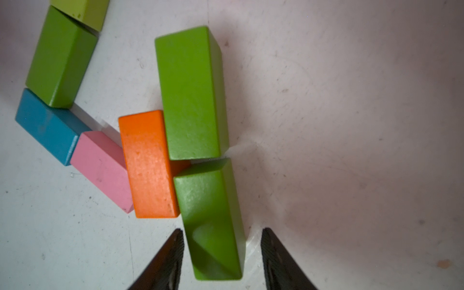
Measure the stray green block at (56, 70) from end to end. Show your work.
Physical size ≈ 6.1 cm
Edges: (46, 103), (74, 20)
Size in pixels = √((74 - 46)² + (103 - 20)²) = 88 px
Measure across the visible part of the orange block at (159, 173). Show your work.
Physical size ≈ 5.9 cm
Edges: (148, 112), (168, 217)
Size in pixels = √((168 - 148)² + (217 - 112)²) = 107 px
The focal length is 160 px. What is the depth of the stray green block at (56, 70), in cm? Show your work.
Depth = focal length × physical size / size in pixels = 160 × 6.1 / 88 = 11.1 cm
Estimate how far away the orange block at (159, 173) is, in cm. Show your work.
Depth = focal length × physical size / size in pixels = 160 × 5.9 / 107 = 8.8 cm
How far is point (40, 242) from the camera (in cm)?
16.8
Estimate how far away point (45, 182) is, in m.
0.155
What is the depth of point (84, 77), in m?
0.131
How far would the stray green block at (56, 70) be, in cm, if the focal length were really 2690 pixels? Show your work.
Depth = focal length × physical size / size in pixels = 2690 × 6.1 / 88 = 186.5 cm
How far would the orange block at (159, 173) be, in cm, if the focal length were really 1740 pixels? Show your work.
Depth = focal length × physical size / size in pixels = 1740 × 5.9 / 107 = 95.9 cm
